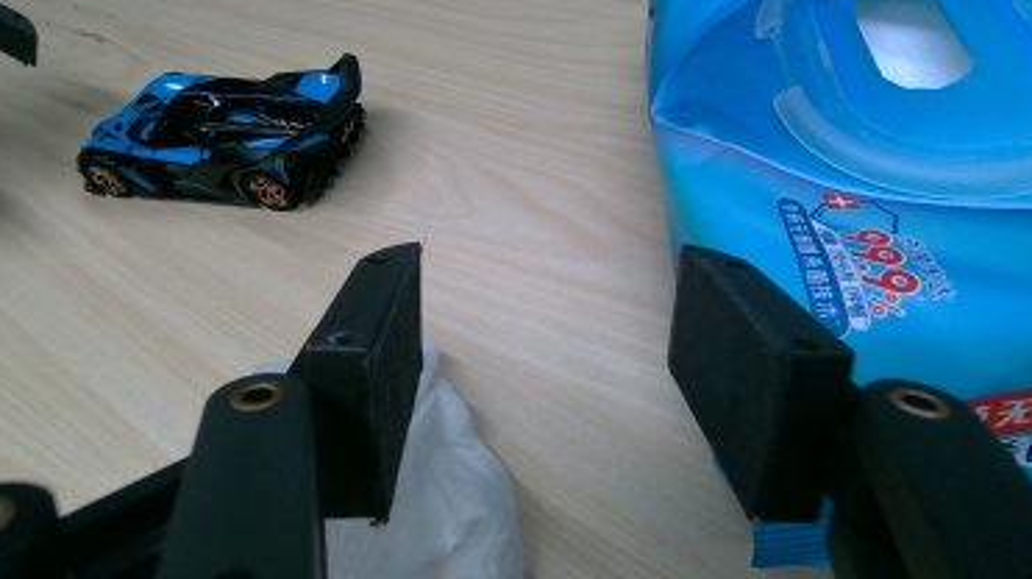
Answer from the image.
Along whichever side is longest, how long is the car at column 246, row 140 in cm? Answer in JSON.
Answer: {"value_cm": 13}
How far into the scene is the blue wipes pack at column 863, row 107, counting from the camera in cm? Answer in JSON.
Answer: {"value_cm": 16}
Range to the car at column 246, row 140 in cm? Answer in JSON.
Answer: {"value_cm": 25}
